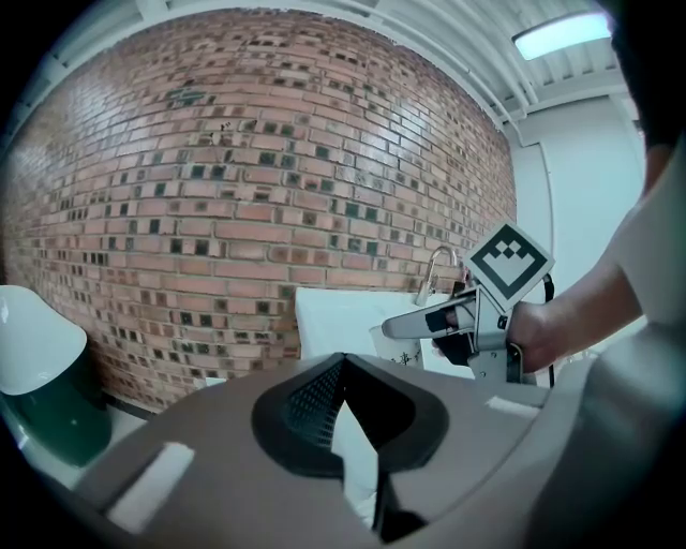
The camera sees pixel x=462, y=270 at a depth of 32 in.
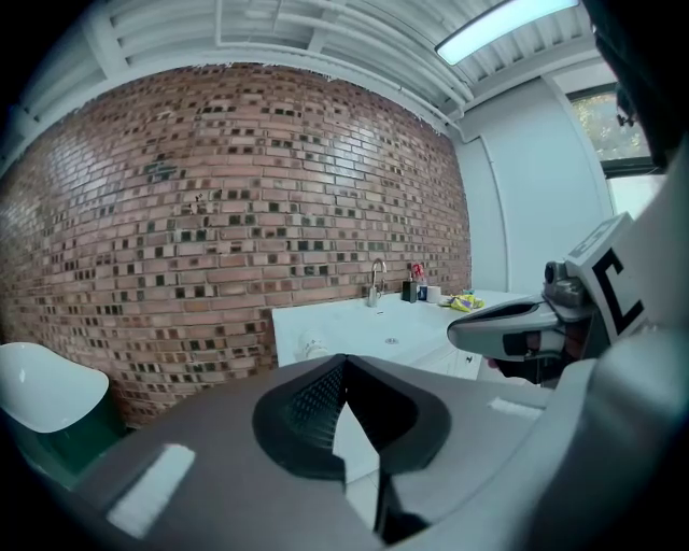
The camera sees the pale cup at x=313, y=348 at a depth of 14 in.
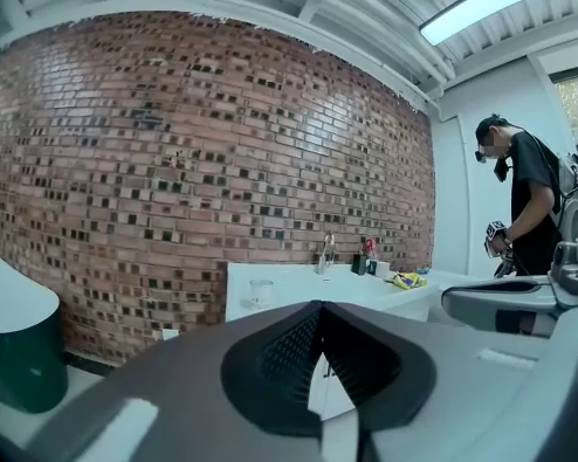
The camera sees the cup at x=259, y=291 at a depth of 21 in.
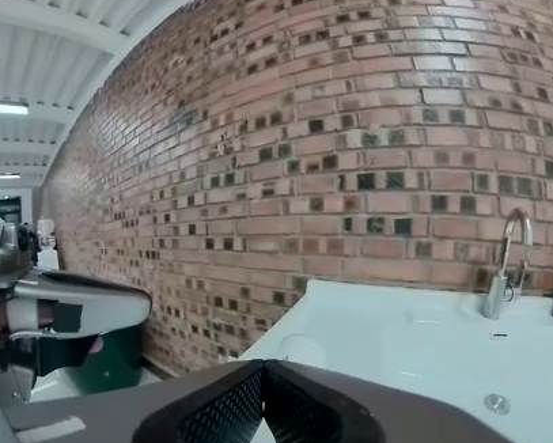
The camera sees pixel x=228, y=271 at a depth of 29 in.
